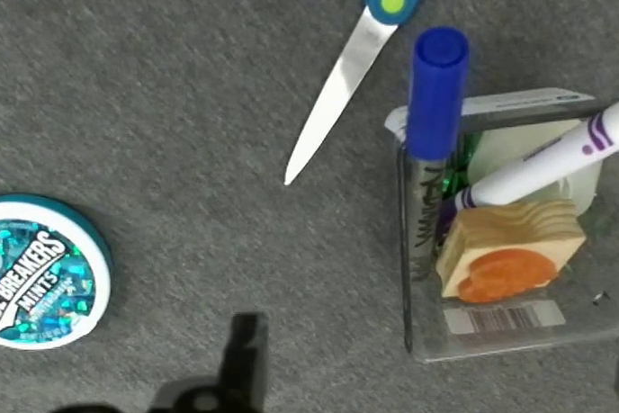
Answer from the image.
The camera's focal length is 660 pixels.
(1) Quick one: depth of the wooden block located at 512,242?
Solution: Roughly 267 mm
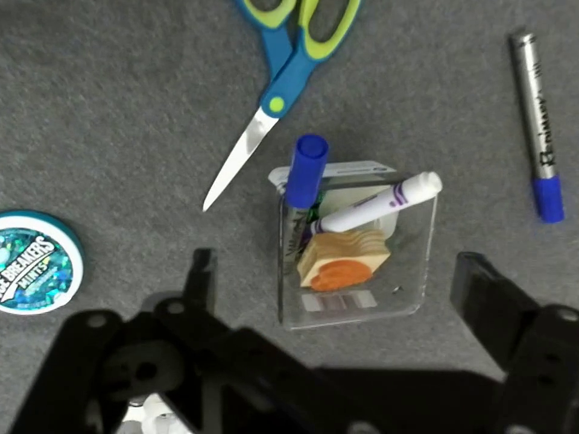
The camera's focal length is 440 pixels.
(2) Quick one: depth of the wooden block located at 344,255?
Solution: Roughly 286 mm
